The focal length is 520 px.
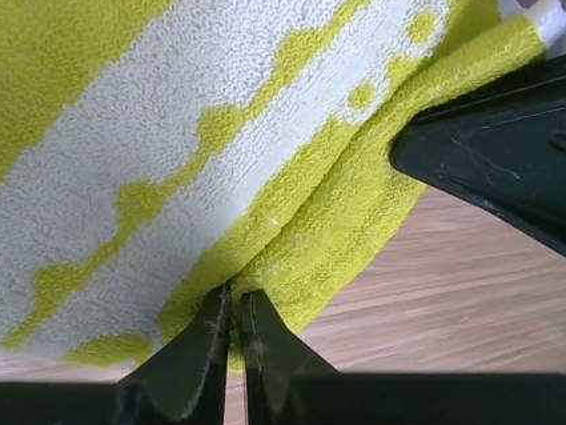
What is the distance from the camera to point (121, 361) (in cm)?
12.6

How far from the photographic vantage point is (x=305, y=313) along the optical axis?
0.502ft

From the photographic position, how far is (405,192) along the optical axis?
0.494 feet

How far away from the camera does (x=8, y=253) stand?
96 millimetres

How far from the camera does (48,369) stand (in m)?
0.135

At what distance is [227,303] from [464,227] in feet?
0.373

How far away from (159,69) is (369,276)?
0.120 meters

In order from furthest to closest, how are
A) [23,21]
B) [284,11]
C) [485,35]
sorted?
[485,35] → [284,11] → [23,21]

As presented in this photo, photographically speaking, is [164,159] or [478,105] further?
[478,105]

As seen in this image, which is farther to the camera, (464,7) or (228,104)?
(464,7)

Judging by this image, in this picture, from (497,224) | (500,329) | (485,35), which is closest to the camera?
(485,35)

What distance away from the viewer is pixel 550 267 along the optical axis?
27.0 cm

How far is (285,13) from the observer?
0.334 ft

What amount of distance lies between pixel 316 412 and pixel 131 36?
75 mm

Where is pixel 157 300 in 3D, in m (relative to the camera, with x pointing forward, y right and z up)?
(0.123, -0.030, -0.021)

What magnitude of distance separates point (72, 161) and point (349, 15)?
0.206 ft

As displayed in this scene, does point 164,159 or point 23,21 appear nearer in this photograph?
point 23,21

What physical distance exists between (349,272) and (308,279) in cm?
1.5

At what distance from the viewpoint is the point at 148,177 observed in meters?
0.104

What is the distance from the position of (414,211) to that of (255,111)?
0.092 metres

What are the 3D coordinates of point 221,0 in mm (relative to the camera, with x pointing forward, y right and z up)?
(95, -11, 38)

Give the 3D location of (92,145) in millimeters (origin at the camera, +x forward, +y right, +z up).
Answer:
(96, -35, 12)

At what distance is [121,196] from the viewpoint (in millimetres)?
103
